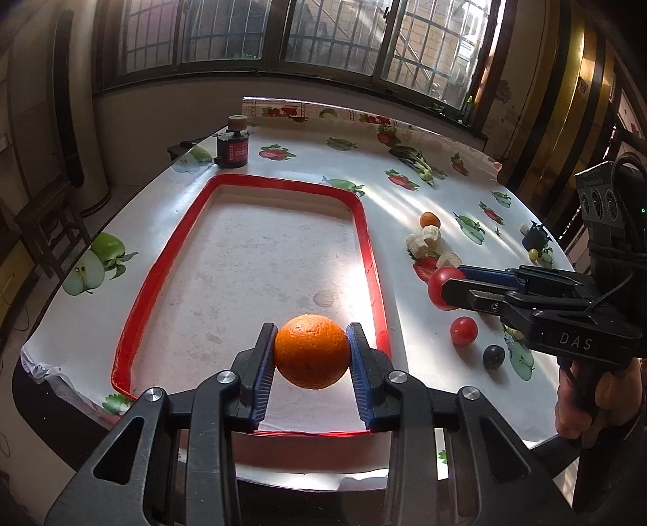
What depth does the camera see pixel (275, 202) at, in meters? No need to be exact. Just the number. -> 0.34
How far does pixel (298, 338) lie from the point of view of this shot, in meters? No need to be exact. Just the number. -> 0.10
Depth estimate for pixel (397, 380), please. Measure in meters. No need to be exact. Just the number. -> 0.08
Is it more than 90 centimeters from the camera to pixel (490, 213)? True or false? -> false
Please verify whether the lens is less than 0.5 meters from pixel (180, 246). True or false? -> true
